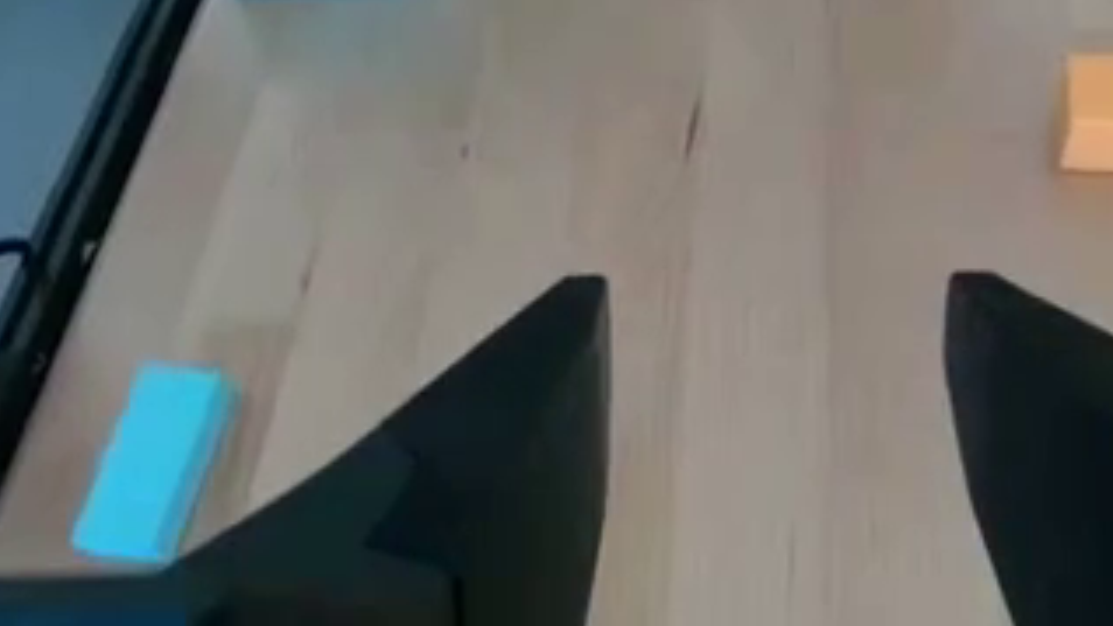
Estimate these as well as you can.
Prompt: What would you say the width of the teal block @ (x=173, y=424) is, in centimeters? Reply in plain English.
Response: Best guess: 3.3 centimetres.

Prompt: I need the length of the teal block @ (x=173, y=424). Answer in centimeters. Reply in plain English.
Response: I make the teal block @ (x=173, y=424) about 6.3 centimetres.

